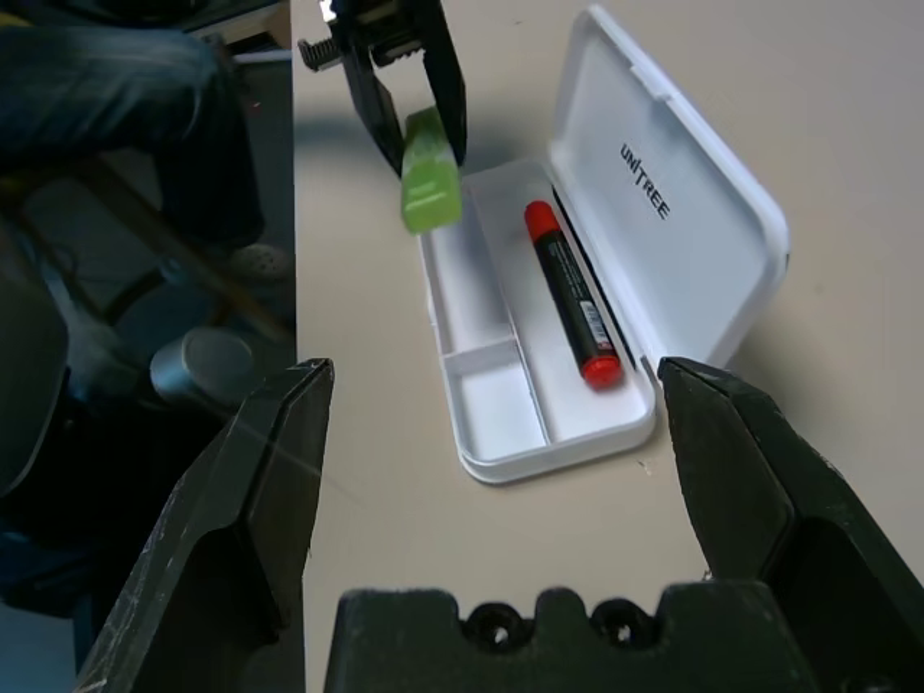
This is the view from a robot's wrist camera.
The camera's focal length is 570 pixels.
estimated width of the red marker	0.016 meters.
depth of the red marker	0.272 meters.
